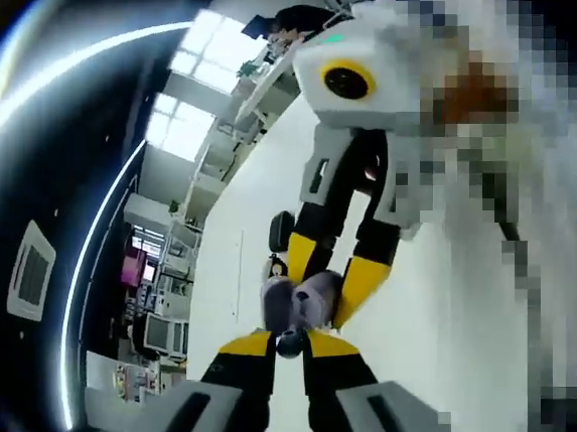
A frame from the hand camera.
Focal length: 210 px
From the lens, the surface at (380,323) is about 0.258 metres away.
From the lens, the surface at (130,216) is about 5.251 metres away.
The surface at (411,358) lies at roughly 0.195 metres from the camera.
